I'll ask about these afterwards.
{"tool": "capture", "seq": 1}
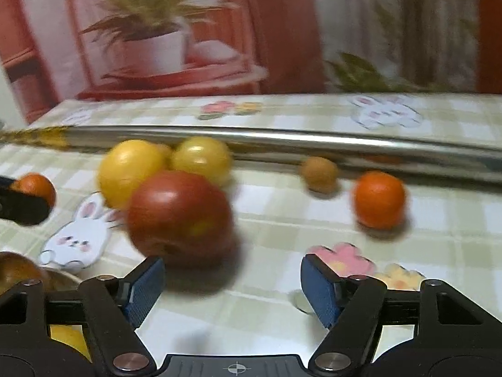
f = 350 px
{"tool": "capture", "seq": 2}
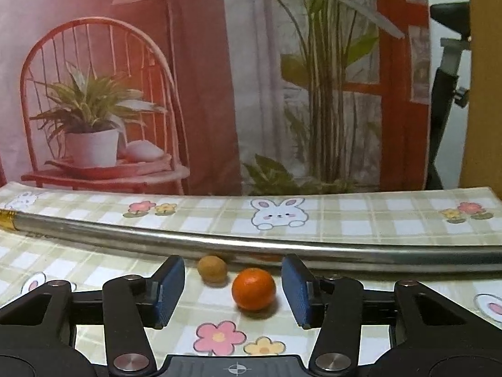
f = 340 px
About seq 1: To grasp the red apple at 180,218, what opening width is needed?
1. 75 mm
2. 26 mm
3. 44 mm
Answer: 1
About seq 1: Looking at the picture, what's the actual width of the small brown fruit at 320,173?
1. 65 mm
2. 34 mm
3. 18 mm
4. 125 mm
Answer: 2
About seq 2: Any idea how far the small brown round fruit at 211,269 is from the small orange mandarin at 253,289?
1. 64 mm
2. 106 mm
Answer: 1
